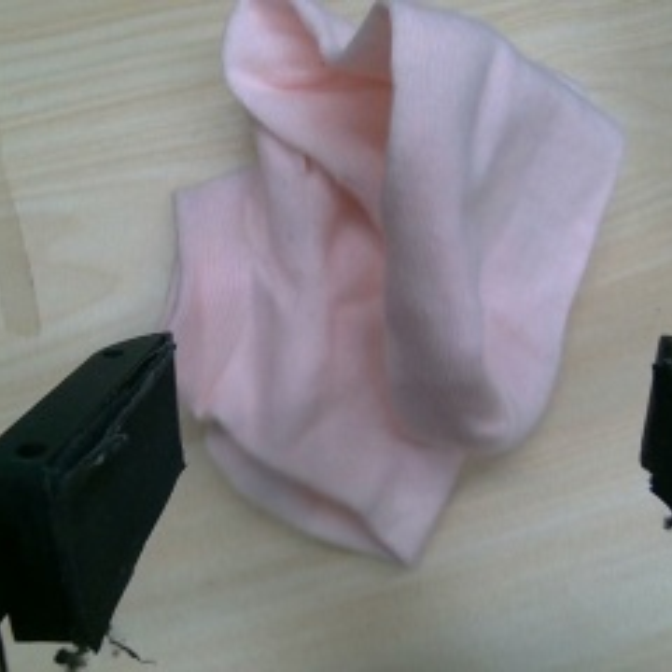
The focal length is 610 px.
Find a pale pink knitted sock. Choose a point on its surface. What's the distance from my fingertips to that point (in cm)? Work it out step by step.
Where the fingertips would meet: pixel (410, 376), depth ≈ 11.4 cm
Pale pink knitted sock: pixel (334, 295), depth ≈ 17.2 cm
Ahead = object depth − fingertip depth = 17.2 − 11.4 = 5.8 cm
Right of the fingertips ≈ -1.6 cm
Down from the fingertips ≈ -1.9 cm
Distance = √(ahead² + right² + down²) = √(5.8² + (-1.6)² + (-1.9)²) = 6.3 cm
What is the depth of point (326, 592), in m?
0.158
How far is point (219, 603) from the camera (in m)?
0.157
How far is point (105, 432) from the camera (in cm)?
7.6
